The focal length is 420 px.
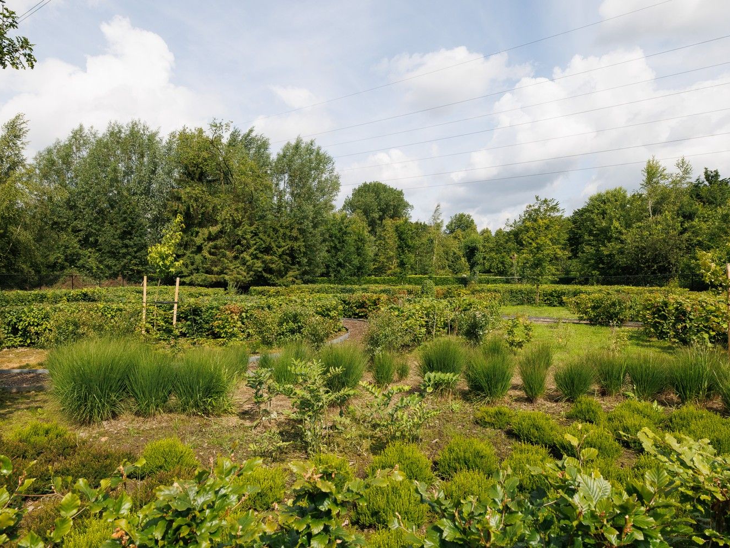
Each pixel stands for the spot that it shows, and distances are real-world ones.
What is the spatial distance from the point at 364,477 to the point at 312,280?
28748 millimetres

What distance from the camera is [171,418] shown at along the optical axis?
15.9ft

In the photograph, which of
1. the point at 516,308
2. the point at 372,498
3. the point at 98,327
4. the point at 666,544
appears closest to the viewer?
the point at 666,544

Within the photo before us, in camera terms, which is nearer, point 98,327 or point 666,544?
point 666,544

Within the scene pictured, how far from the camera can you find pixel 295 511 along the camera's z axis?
1.57m

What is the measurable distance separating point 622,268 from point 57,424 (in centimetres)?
3143

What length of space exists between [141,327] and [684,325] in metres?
11.3

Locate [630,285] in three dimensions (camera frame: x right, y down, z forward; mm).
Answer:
(14097, 627, 21573)

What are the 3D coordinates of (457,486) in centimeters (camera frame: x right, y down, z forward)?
(68, 156, 303)

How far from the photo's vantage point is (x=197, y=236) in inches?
1114

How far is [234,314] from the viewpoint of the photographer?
959 cm

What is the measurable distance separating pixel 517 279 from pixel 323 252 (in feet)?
48.1

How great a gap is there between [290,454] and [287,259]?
88.2 feet

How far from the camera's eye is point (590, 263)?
105 ft

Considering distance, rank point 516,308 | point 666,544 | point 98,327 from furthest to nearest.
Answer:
point 516,308, point 98,327, point 666,544

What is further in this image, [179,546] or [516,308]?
[516,308]

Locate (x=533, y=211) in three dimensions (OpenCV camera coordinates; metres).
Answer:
(9.16, -3.40, 22.22)

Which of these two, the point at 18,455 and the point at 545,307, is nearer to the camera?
the point at 18,455

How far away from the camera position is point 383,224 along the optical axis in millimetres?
51450

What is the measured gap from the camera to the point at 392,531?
2571 millimetres

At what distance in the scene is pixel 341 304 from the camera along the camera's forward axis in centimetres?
1182

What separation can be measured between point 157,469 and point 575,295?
60.2 ft

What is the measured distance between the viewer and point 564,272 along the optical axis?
113 feet
